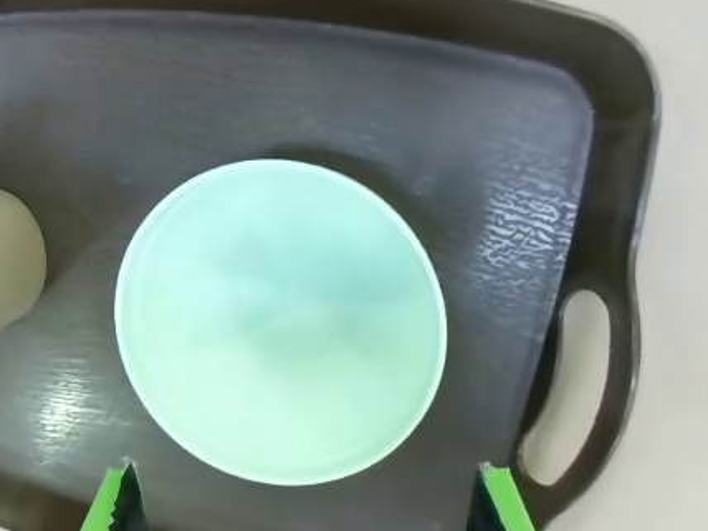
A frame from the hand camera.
Give me the range from the camera to the point at (373, 205). [centimetres] Answer in a sentence. The depth of the point at (373, 205) is 18.5 cm.
Give me the range from the camera to the point at (684, 377). [centimetres] Answer in a sentence. Looking through the camera, the point at (684, 377) is about 24.1 cm away.
How far is the point at (510, 40) from me, looking through this camera? [centimetres] Answer in a sentence. The point at (510, 40) lies at roughly 21.3 cm from the camera.
Depth reading at the point at (277, 258)? [centimetres] Answer in a sentence. The z-distance from the camera to the point at (277, 258) is 22.7 cm.
The point at (682, 240): less than 46 cm from camera? yes
please estimate depth for the point at (311, 144)
[centimetres] Answer in a sentence. Along the camera's viewing axis, the point at (311, 144) is 23.7 cm out.
